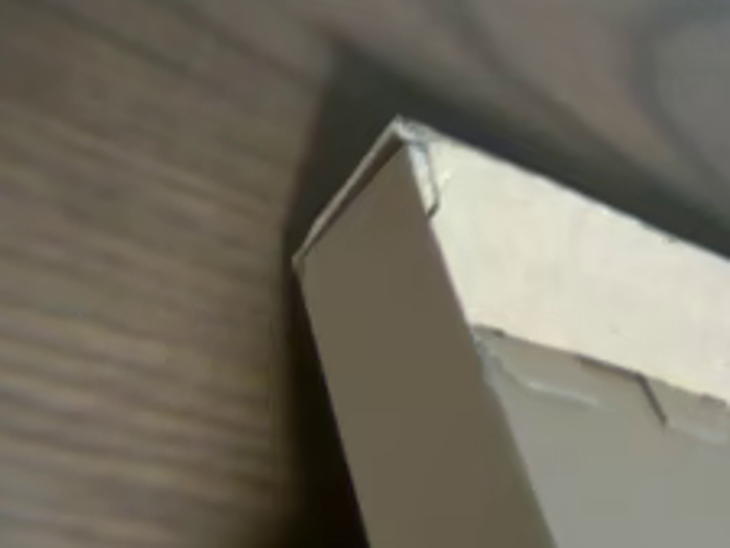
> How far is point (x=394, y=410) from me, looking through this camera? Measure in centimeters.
About 19.0 centimeters
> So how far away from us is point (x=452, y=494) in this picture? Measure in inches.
About 6.8 inches
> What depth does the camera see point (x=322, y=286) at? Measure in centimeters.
About 21.4 centimeters
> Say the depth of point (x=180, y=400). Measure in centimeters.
About 21.5 centimeters
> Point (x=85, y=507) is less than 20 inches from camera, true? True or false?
True
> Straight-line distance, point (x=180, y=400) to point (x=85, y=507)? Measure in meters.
About 0.029 meters
